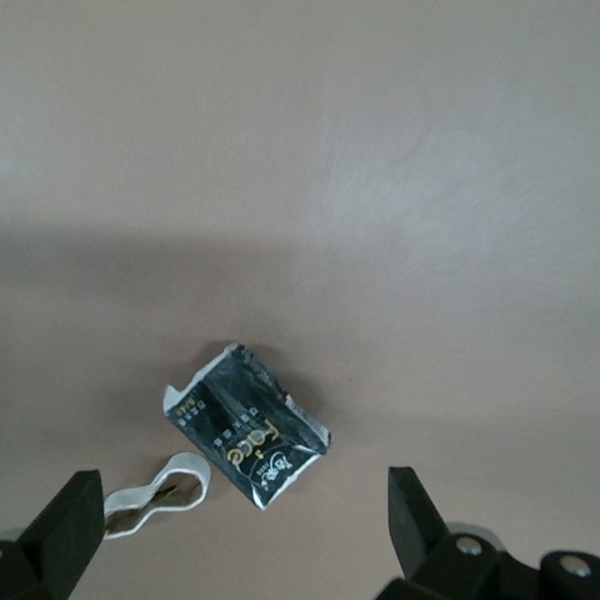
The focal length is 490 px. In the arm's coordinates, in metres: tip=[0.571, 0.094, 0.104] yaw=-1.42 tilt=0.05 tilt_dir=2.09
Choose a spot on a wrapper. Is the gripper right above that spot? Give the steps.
Wrapper: at (246, 426)
Where the gripper would land: (261, 406)
Offset right in the picture: about -0.007 m
Offset up in the picture: about -0.009 m
Picture right, in the arm's axes = (cos(yaw), sin(yaw)) = (cos(-1.42), sin(-1.42)) = (0.150, -0.989)
Picture up, in the arm's axes = (-sin(yaw), cos(yaw)) = (0.989, 0.150)
Move = offset right * picture right + offset up * picture up = -0.007 * (0.150, -0.989) + (-0.009) * (0.989, 0.150) = (-0.010, 0.006) m
Goal = tip + move = (0.571, 0.094) + (-0.010, 0.006) = (0.561, 0.100) m
Length of the move = sqrt((-0.010)^2 + 0.006^2) = 0.012 m
Lined up (within 0.02 m)? 0.012 < 0.02, so yes
